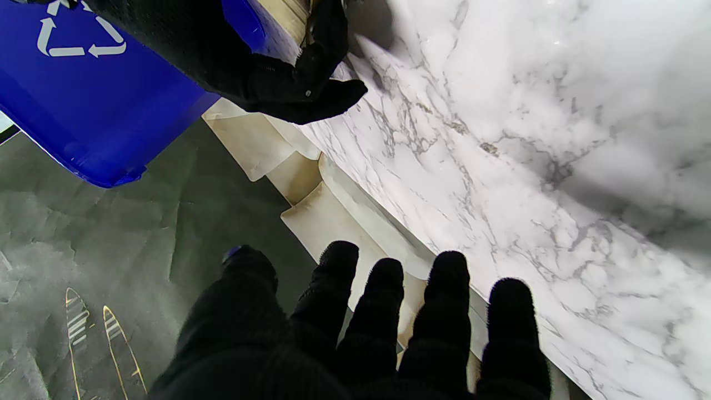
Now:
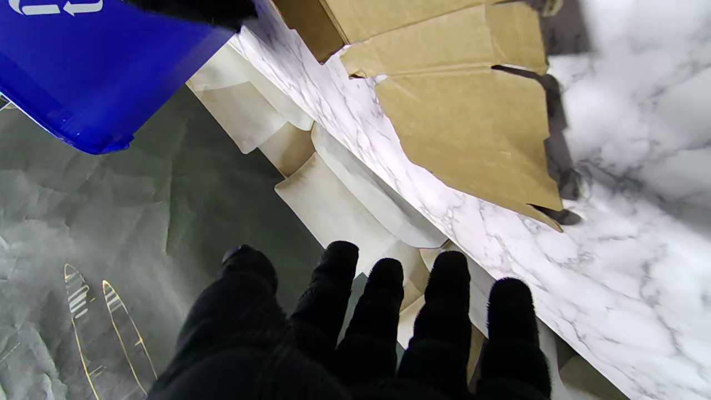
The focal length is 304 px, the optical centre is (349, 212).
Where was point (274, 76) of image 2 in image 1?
hidden
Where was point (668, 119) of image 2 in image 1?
[694, 191]
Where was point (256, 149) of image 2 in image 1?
[264, 177]
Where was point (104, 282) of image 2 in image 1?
[105, 308]
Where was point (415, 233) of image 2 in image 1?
[421, 265]
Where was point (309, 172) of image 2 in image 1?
[316, 201]
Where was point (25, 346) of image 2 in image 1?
[19, 372]
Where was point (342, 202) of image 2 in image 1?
[348, 232]
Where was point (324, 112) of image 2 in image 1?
[334, 147]
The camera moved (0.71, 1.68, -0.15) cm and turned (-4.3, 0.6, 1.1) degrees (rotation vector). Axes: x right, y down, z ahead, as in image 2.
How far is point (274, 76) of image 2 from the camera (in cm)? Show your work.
In image 1: hidden, so can't triangulate
Depth: about 53.2 cm
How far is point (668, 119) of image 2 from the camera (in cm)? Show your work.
In image 1: (694, 191)
Lens distortion: too large to triangulate
Depth: about 11.5 cm
